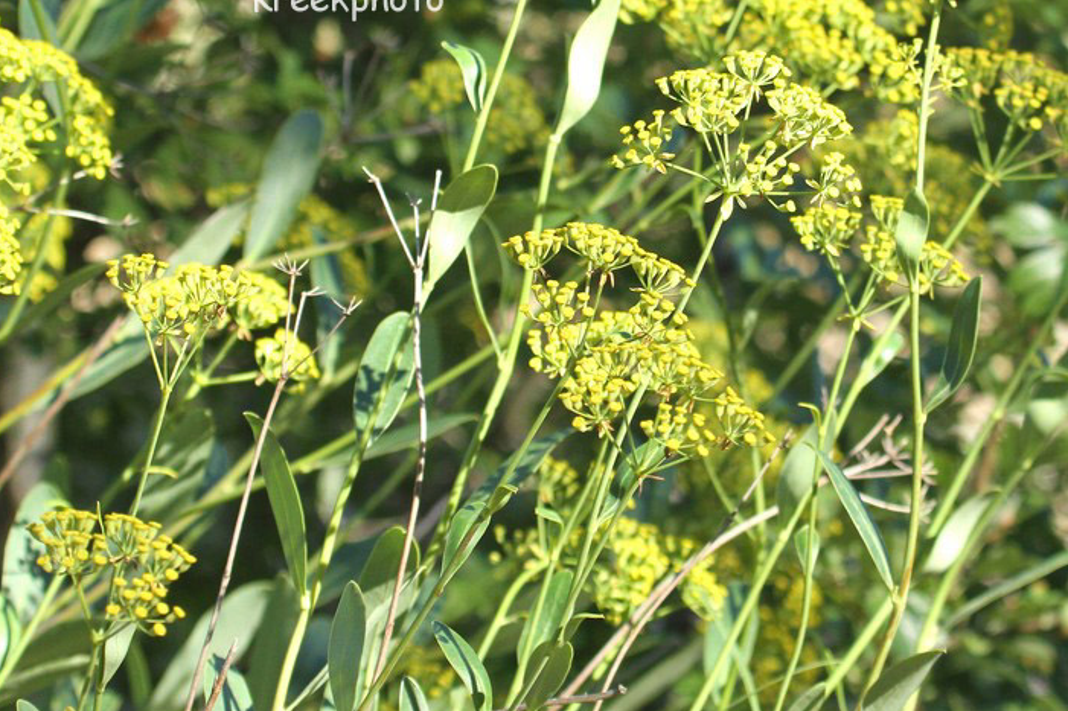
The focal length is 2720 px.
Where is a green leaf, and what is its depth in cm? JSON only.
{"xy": [287, 512], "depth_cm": 80.8}
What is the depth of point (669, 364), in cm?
78.8
